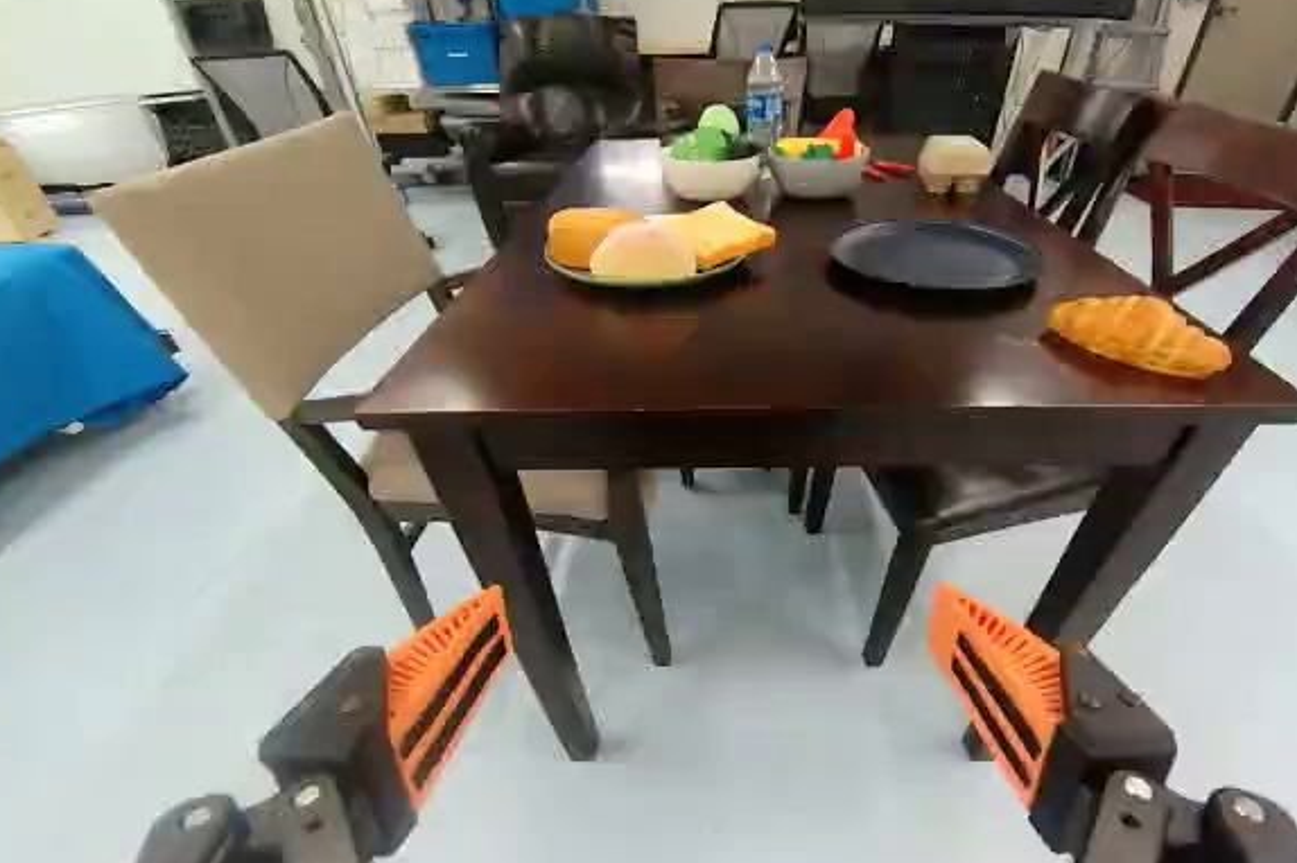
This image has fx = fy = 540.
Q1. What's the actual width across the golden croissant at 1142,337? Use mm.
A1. 68

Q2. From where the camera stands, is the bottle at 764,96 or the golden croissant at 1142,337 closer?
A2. golden croissant

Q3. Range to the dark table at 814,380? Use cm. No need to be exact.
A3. 46

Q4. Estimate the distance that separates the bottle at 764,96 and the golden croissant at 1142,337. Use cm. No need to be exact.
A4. 75

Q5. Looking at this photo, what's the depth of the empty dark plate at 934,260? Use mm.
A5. 674

